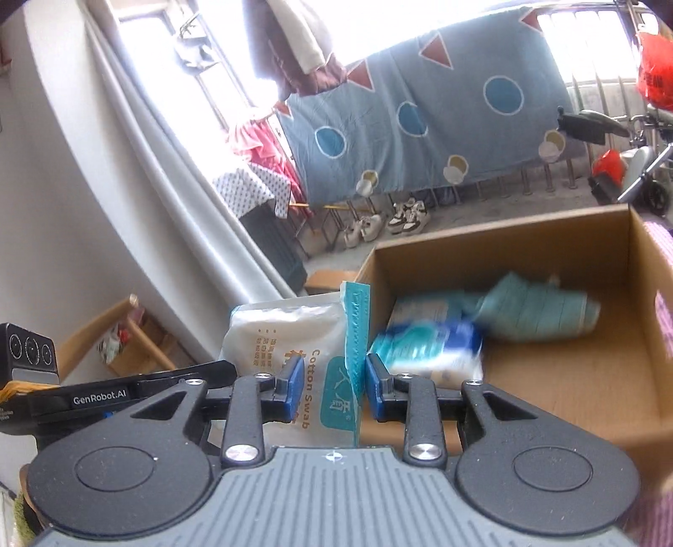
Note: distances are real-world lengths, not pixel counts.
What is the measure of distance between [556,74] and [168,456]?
5.547 ft

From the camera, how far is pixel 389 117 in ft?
4.778

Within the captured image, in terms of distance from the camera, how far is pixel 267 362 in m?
0.173

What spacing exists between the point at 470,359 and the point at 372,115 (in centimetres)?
154.0

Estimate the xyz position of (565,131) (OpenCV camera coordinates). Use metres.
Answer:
(0.856, -0.569, 0.827)

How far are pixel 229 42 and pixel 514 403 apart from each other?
2401 millimetres

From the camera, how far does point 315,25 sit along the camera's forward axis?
958mm

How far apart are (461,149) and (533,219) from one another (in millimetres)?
1320

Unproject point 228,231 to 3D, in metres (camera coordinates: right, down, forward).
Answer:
(-0.403, -0.203, 1.127)

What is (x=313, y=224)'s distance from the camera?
2071mm

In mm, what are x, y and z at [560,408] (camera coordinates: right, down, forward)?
(219, 120, 231)

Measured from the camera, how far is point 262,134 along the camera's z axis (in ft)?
5.925

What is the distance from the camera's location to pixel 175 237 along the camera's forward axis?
103.1cm

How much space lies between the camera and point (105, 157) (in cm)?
81.7

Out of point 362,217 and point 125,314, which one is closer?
point 125,314

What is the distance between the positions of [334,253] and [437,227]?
62.4 cm

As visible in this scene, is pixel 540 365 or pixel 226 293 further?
pixel 226 293

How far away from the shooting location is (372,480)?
0.176 feet

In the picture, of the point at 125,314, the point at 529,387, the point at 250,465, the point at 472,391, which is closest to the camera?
the point at 250,465

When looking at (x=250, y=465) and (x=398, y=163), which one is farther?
(x=398, y=163)

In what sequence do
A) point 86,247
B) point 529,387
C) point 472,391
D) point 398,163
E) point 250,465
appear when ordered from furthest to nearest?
point 398,163, point 86,247, point 529,387, point 472,391, point 250,465

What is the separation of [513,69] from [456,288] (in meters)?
1.336

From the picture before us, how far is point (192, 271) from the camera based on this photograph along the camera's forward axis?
3.550ft
